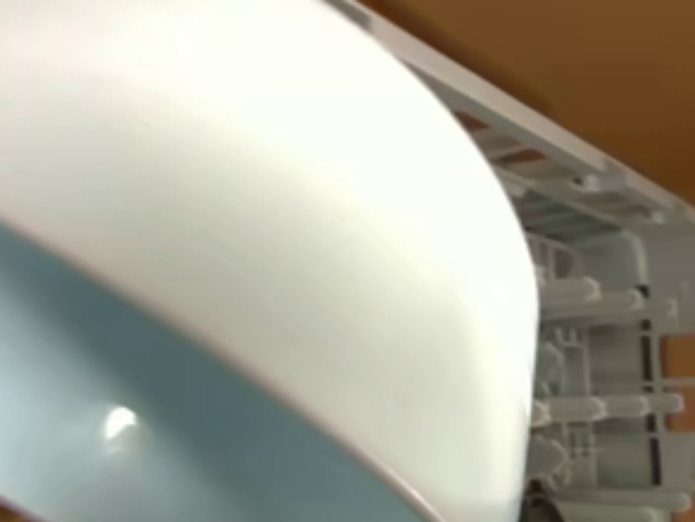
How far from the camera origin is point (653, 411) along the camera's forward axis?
1.488 feet

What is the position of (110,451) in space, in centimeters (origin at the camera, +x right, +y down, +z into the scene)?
(-4.1, 3.4, 14.8)

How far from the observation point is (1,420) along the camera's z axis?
0.468 feet

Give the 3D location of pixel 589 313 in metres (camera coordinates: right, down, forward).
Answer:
(0.152, 0.033, 0.468)

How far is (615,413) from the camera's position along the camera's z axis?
46.6 centimetres

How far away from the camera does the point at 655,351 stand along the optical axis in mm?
457

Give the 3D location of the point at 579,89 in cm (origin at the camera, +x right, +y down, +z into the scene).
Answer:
(14.9, -11.0, 47.7)

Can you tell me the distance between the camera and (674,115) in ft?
1.646

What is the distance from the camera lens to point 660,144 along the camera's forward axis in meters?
0.547

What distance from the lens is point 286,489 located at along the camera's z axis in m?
0.141

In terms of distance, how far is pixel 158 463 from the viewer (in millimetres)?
148

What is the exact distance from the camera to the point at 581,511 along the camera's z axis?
457 mm
